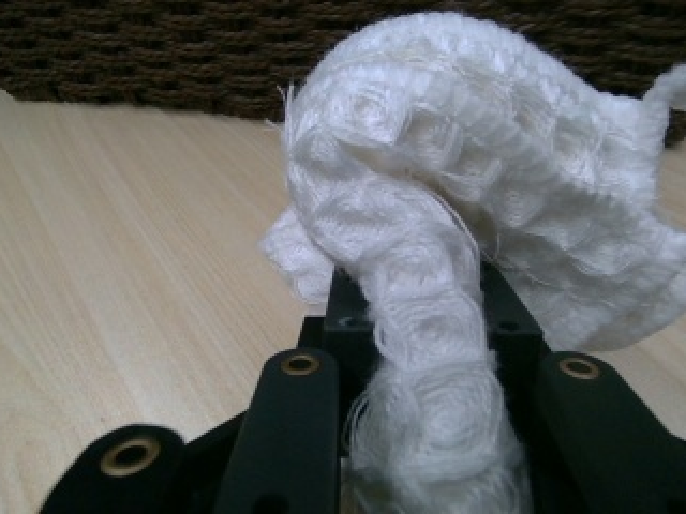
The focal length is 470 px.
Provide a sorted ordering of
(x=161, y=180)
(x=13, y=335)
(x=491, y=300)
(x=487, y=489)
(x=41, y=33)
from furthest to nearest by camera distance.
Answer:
1. (x=41, y=33)
2. (x=161, y=180)
3. (x=13, y=335)
4. (x=491, y=300)
5. (x=487, y=489)

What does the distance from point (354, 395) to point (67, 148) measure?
0.251 m

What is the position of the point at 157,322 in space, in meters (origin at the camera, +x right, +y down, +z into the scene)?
(-0.072, 0.026, 0.186)

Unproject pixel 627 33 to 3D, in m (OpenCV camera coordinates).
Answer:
(0.121, -0.095, 0.191)

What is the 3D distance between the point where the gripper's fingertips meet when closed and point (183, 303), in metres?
0.112

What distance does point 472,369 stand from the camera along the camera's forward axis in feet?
0.224

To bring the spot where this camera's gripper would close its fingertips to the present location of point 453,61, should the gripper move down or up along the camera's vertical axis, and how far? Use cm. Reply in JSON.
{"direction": "up", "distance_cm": 3.9}

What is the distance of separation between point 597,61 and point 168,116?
223 mm

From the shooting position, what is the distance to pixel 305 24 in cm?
20.4

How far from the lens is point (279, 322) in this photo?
0.180 m

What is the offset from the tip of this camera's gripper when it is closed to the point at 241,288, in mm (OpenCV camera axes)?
(-55, 6, 80)

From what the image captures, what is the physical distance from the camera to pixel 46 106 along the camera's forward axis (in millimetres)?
290

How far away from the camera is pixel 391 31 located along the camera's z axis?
3.29 inches

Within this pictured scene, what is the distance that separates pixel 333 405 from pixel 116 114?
0.885ft

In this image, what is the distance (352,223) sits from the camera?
3.36 inches

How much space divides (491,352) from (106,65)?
0.268 meters

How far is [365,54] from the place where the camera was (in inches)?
3.20

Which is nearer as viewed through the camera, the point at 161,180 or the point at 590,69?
the point at 590,69

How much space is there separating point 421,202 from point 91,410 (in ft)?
0.485

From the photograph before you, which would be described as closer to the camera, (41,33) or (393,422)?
(393,422)

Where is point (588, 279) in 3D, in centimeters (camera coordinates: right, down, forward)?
(4.8, 0.4, 8.9)

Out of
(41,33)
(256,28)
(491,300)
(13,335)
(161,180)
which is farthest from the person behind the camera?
(41,33)

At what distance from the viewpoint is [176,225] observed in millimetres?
217

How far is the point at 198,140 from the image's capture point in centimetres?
25.2

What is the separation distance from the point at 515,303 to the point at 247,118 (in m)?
0.212

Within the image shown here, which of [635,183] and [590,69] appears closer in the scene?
[635,183]

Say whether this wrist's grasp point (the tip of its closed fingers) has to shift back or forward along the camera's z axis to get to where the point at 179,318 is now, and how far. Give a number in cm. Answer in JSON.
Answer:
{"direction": "forward", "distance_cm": 7.5}
